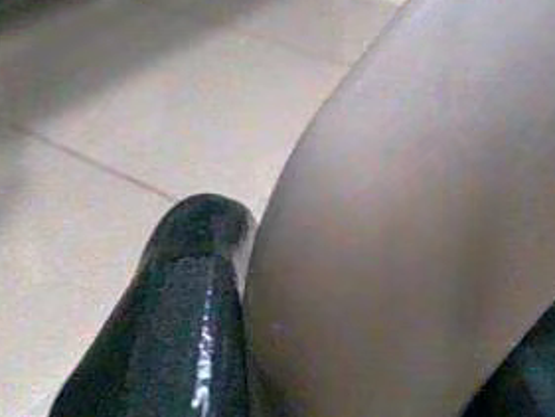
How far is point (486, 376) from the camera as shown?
0.208ft

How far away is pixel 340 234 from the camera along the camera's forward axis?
0.194 ft

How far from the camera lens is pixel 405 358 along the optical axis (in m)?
0.061

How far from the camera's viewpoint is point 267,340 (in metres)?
0.066

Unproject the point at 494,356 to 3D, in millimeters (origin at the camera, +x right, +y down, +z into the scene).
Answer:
(16, 11, 62)

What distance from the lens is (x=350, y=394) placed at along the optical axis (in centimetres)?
6.4

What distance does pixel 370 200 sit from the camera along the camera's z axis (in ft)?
0.190

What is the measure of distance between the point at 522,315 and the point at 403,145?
0.016 metres

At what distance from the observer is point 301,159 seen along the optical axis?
63 mm

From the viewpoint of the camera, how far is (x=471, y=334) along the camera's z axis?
0.060 m

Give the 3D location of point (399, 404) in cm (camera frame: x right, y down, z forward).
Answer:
(0.9, 1.5, 6.4)

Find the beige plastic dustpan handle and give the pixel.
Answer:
(550, 64)
